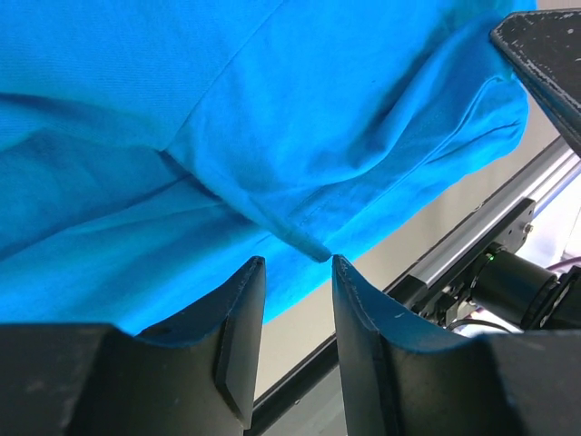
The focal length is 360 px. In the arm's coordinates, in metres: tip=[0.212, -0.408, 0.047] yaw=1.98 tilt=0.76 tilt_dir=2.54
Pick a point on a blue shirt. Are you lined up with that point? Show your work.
Blue shirt: pixel (272, 136)
Spot straight below the gripper: (265, 240)
Error right in the image ≈ 0.002 m
Error up in the image ≈ 0.050 m
Image right, in the arm's axes = (cos(yaw), sin(yaw)) = (cos(1.98), sin(1.98)) = (-0.398, 0.917)
Image up, in the arm's axes = (-sin(yaw), cos(yaw)) = (-0.917, -0.398)
Move = error right · image right + error up · image up = 0.002 · (-0.398, 0.917) + 0.050 · (-0.917, -0.398) = (-0.047, -0.018) m
Goal = tip + move = (0.212, -0.408) + (-0.047, -0.018) = (0.165, -0.426) m
Length of the move = √((-0.047)² + (-0.018)²) = 0.050 m
Lined up (within 0.02 m)? 0.050 ≥ 0.02, so no
